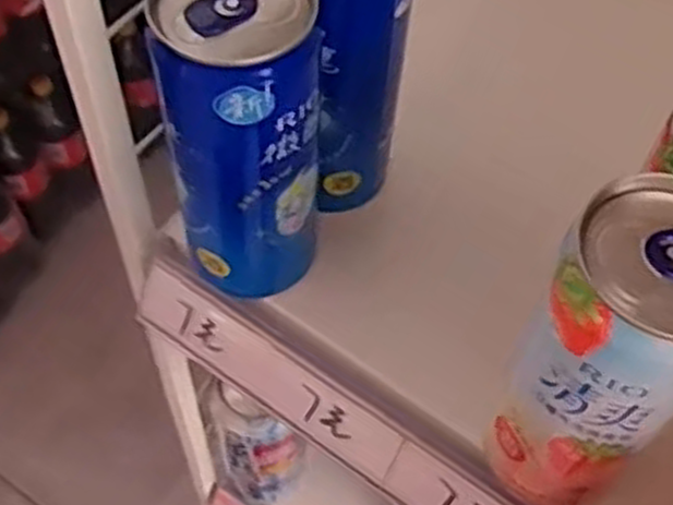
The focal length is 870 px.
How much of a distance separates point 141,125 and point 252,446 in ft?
0.913

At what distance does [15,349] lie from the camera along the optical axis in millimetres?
1271

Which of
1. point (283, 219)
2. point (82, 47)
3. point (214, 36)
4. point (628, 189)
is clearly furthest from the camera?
point (283, 219)

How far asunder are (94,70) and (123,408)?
40.82 inches

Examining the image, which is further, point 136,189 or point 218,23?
point 136,189

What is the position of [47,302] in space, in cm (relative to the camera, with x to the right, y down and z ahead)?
(-42.0, 7.3, 129.0)

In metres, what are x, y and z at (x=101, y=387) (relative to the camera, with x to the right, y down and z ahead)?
(-0.340, 0.197, 1.282)

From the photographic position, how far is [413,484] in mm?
368

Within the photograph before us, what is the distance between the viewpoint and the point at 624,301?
227 millimetres

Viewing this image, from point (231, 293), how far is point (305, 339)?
3.9 centimetres

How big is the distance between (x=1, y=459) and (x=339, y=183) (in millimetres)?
1027

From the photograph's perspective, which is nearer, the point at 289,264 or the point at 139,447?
the point at 289,264

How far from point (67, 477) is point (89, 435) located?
0.210 feet

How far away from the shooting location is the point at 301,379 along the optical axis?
38.0cm

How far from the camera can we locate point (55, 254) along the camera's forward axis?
1299mm

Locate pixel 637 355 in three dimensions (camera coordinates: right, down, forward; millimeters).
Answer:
(80, 27, 228)

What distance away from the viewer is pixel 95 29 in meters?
0.300

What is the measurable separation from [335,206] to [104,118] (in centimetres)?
11.0

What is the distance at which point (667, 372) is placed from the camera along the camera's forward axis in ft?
0.761

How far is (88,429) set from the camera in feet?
4.185

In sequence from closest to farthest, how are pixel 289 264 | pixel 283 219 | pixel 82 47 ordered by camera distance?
pixel 82 47 < pixel 283 219 < pixel 289 264

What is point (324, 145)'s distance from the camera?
36.6 cm

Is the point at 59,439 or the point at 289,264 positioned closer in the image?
the point at 289,264
